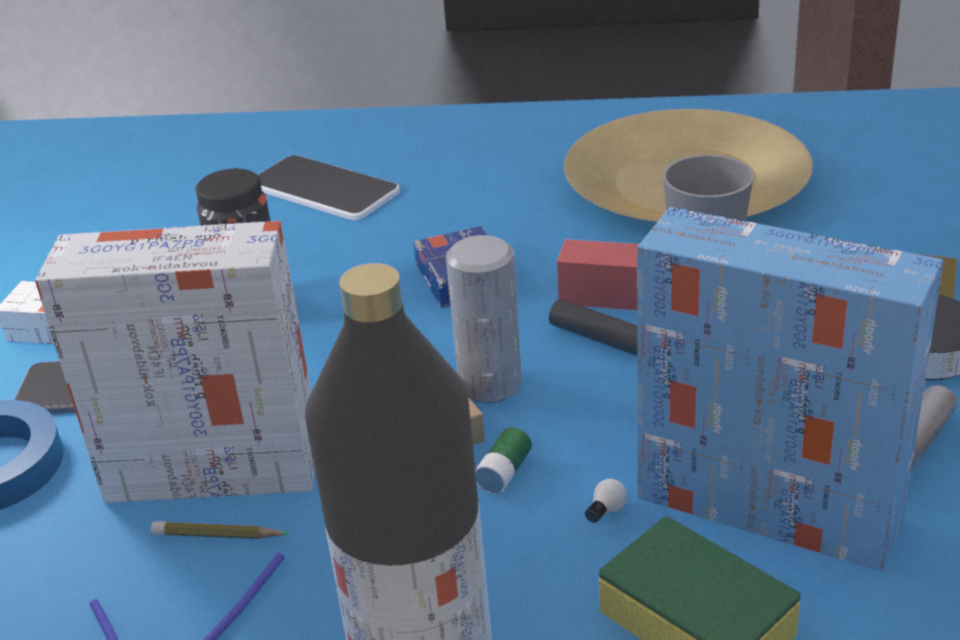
Before the grasp: does the box at x=182, y=359 fit within a 8.3 centimetres grip aperture?
No

Quick check: the can at x=485, y=317 wider than 4 centimetres?
Yes

Tell me how long the can at x=485, y=317 is, end to end. (Unit: cm) Tell me briefly.
13.8 centimetres.

